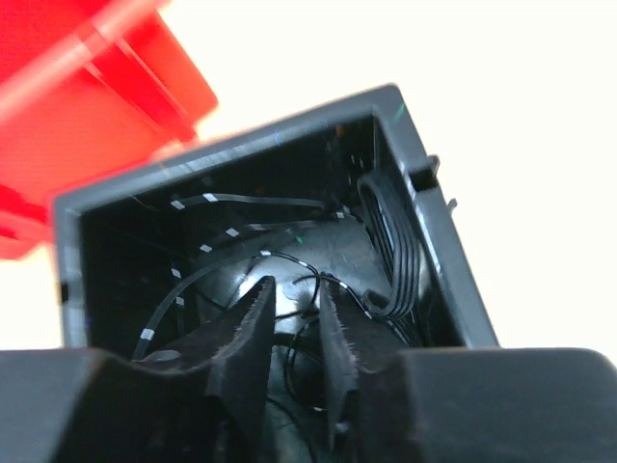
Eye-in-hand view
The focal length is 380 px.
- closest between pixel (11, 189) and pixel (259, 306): pixel (259, 306)
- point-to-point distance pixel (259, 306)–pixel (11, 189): 0.140 meters
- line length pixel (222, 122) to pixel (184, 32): 0.072 meters
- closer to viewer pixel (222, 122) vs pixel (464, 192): pixel (464, 192)
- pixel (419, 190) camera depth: 0.104 meters
